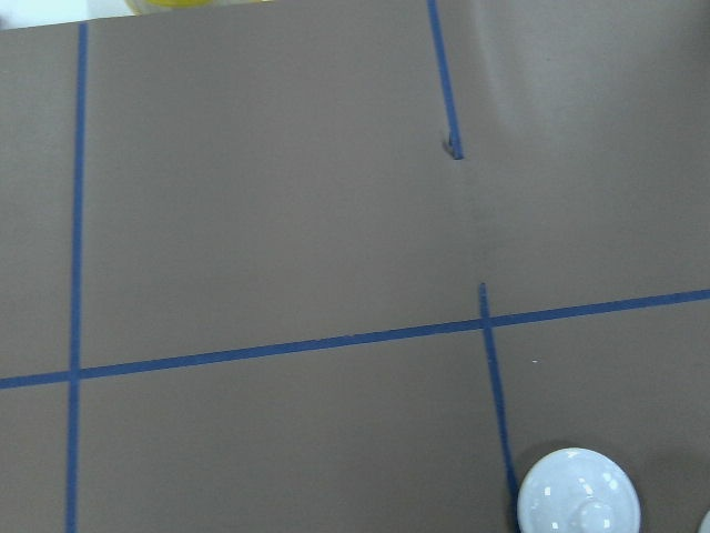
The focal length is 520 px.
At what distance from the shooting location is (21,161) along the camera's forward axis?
0.55 metres

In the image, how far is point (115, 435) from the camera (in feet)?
1.59

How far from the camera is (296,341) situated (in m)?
0.50

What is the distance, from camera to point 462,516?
18.40 inches

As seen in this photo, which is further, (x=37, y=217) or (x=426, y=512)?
(x=37, y=217)

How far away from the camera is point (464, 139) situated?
0.55 meters

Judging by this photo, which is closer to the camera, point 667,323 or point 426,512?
point 426,512

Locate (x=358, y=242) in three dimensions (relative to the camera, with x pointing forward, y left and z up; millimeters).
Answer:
(527, -3, 27)

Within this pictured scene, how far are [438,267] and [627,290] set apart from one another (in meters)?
0.19

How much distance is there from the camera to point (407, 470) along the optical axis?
0.48 meters

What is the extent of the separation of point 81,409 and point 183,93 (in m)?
0.34

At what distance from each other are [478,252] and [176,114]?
354 mm

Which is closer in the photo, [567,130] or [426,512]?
[426,512]

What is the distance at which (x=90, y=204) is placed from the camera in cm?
53.5

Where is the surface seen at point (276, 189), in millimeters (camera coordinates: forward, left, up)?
(540, 82, 84)

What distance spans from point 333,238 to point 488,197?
0.17m

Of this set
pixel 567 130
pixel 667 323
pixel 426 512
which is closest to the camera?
pixel 426 512

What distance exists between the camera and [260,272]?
52.0cm

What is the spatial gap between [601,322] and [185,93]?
19.55 inches

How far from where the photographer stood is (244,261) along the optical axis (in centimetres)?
52.2

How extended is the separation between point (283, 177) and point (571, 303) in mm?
320

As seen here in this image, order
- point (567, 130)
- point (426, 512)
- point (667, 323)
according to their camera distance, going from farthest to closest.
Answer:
point (567, 130) → point (667, 323) → point (426, 512)

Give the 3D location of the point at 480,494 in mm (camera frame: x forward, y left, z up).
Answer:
(472, -115, -206)
